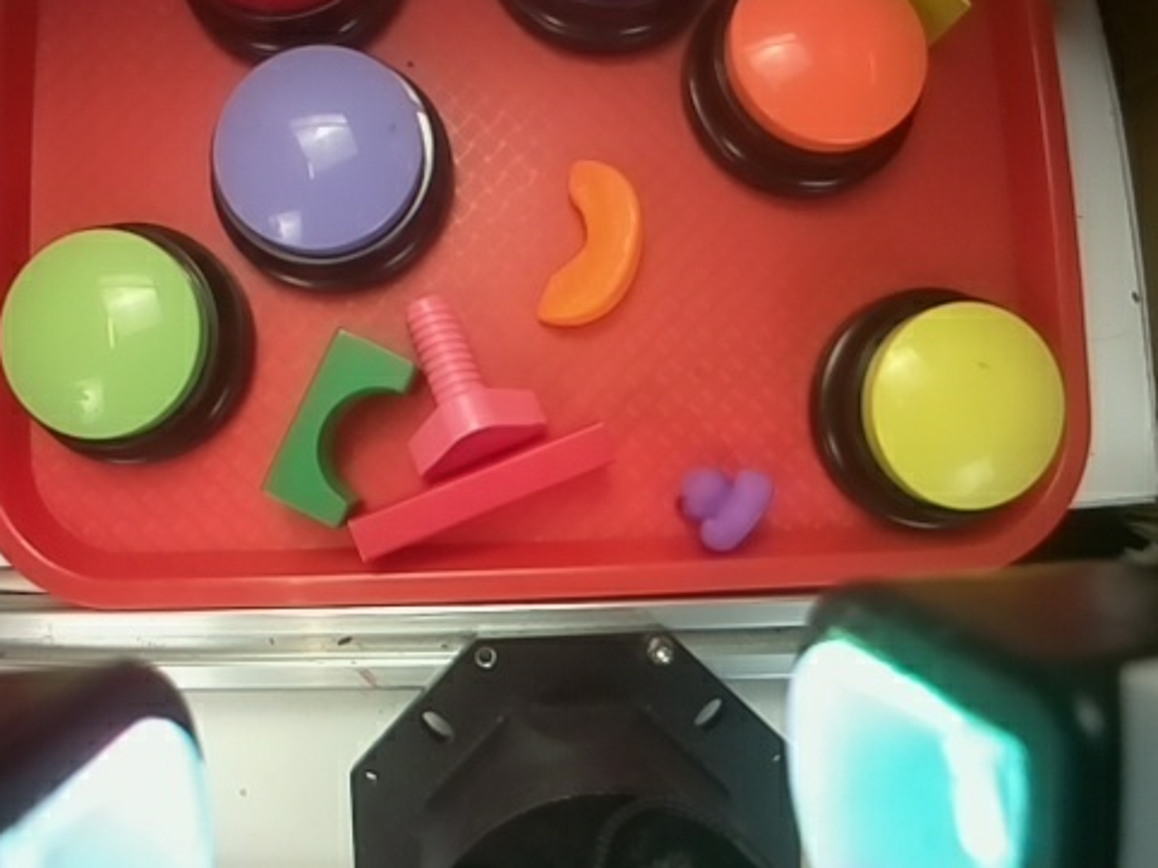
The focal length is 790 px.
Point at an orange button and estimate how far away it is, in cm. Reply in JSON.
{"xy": [823, 53], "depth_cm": 26.3}
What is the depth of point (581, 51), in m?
0.293
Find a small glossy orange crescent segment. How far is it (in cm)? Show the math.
Pixel: (600, 243)
Edge pixels: (578, 328), (615, 169)
Size in the image = sqrt((615 - 578)^2 + (328 - 169)^2) = 163 px
Real size: about 5.8 cm
Distance = focal length * real size / size in the image = 790 * 5.8 / 163 = 28.1 cm
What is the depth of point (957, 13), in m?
0.275
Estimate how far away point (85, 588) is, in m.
0.273
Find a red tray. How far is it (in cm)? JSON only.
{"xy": [742, 332], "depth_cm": 29.1}
